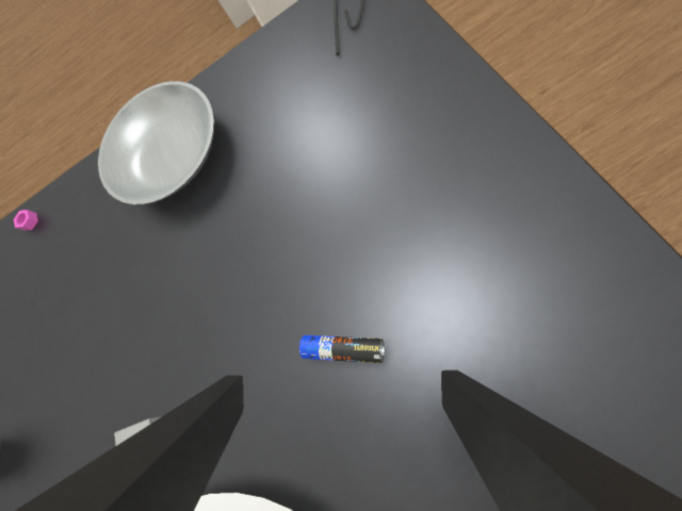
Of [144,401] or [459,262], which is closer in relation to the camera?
[459,262]

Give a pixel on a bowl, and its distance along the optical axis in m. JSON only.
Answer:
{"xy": [156, 143], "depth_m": 0.331}

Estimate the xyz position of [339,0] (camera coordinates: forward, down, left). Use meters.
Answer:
(0.320, -0.211, 0.001)

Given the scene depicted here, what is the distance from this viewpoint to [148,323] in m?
0.289

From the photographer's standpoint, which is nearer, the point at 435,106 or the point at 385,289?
the point at 385,289

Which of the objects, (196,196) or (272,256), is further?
(196,196)

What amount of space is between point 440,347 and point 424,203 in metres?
0.091

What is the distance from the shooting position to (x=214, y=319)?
0.274 meters

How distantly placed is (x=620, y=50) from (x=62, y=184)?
1.476 metres

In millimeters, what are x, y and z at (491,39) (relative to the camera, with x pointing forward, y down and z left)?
(1304, -726, -508)

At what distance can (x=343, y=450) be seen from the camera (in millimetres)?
226

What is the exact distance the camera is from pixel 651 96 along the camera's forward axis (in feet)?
3.638

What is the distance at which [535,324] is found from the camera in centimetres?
21.5

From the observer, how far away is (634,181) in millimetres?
1062

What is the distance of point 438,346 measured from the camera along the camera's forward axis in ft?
0.743

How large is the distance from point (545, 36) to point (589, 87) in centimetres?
23.7

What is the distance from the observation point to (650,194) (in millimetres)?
1043

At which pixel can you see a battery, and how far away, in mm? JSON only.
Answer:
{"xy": [342, 348], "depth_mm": 228}

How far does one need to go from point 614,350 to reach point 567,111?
120.7 centimetres

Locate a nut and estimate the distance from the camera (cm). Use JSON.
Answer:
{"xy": [26, 219], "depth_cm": 34.6}
